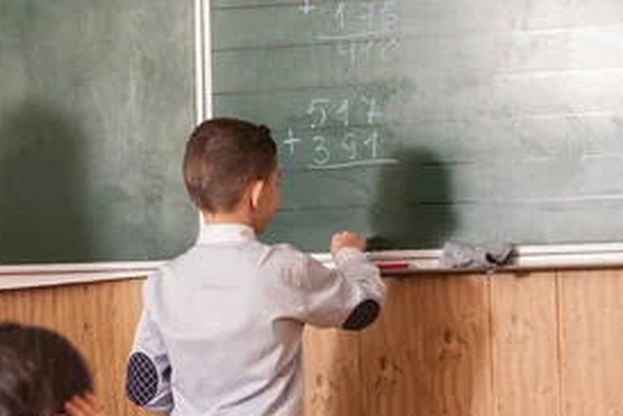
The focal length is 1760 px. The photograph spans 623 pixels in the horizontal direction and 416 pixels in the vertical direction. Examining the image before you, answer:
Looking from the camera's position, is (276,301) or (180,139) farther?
(180,139)

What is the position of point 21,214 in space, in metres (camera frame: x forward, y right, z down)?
(4.33, -0.71, 0.02)

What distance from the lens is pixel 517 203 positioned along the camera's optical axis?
12.7ft

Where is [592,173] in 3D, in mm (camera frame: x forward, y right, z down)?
(3833, 607, -74)

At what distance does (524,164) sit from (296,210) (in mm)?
534

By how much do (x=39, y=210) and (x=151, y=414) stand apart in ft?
1.88

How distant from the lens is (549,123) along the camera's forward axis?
387cm

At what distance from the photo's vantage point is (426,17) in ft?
13.0

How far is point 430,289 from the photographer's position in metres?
4.01

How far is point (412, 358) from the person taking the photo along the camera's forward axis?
13.3 ft

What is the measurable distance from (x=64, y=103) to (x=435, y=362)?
110 centimetres

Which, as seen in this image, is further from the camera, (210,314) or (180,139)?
(180,139)

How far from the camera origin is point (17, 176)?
171 inches

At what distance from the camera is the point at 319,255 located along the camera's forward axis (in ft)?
13.2

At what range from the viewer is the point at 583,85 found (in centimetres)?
384

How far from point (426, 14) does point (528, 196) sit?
47cm

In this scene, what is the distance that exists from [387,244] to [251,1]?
0.65 m

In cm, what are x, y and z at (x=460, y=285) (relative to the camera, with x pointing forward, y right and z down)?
(399, 34, 17)

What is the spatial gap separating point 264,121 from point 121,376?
0.77m

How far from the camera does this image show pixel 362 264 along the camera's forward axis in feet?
12.3
